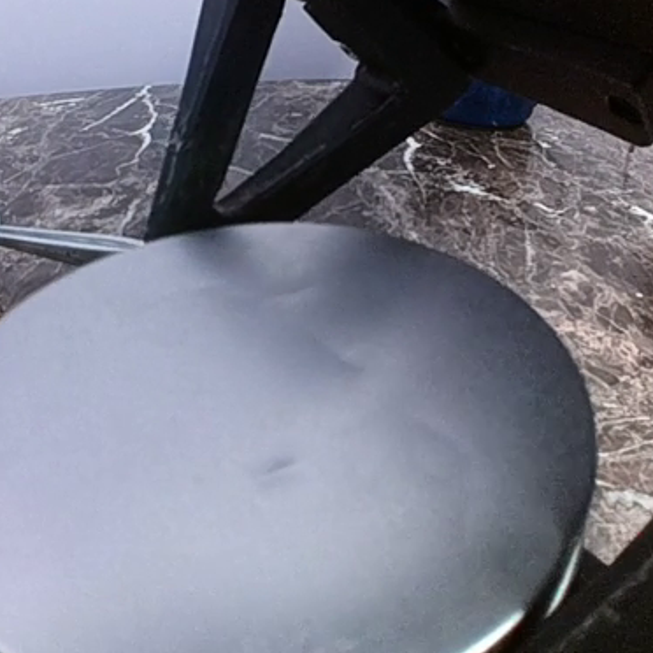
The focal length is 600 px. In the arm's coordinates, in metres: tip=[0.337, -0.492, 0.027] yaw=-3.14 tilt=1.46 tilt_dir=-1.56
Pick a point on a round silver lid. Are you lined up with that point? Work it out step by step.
Round silver lid: pixel (294, 439)
Spot straight below the gripper: (273, 557)
Gap right in the picture ≈ 0.004 m
Gap up in the picture ≈ -0.010 m, ignoring height (the point only appears above the landing spot because of the viewpoint)
Picture right, in the arm's axes = (cos(yaw), sin(yaw)) = (cos(-3.14), sin(-3.14)) = (-1.000, -0.002)
Picture up, in the arm's axes = (-sin(yaw), cos(yaw)) = (0.002, -1.000)
Move = gap right × picture right + gap up × picture up = 0.004 × (-1.000, -0.002) + (-0.010) × (0.002, -1.000) = (-0.004, 0.010) m
Target = tip + move = (0.337, -0.492) + (-0.004, 0.010) = (0.333, -0.482) m
Distance to move = √((-0.004)² + 0.010²) = 0.011 m
Lined up (within 0.02 m)? 0.011 < 0.02, so yes
